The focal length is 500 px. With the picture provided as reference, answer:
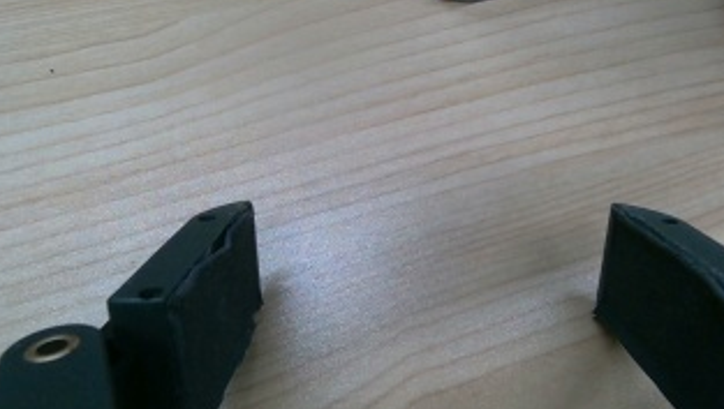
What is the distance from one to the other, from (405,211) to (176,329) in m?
0.065

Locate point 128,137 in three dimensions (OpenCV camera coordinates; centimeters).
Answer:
(-5.9, -1.7, 12.7)

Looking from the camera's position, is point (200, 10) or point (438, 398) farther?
point (200, 10)

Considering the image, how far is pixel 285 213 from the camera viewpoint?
0.380 ft

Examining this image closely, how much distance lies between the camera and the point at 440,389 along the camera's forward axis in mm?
97

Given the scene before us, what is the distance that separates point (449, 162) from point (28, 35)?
0.126 m

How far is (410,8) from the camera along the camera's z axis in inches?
5.89

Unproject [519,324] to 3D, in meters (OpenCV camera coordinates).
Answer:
(0.033, 0.025, 0.102)

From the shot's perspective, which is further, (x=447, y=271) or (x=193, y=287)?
(x=447, y=271)

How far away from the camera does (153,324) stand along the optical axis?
0.061 metres

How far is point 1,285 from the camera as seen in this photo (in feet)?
0.356

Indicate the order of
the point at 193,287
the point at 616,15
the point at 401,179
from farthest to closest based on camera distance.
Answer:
1. the point at 616,15
2. the point at 401,179
3. the point at 193,287

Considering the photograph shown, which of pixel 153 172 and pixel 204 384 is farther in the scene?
pixel 153 172

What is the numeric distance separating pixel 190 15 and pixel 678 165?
14.0 cm

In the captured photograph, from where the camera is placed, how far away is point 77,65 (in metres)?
0.140

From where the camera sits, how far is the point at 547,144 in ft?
0.408

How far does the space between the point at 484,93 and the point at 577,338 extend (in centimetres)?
6.6

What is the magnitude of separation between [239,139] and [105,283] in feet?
0.147

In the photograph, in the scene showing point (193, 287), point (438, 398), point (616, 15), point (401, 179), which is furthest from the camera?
point (616, 15)

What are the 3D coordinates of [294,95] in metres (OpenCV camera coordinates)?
(-0.018, -0.029, 0.133)

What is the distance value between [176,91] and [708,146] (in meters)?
0.139

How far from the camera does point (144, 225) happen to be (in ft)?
0.378

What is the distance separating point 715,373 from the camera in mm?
65
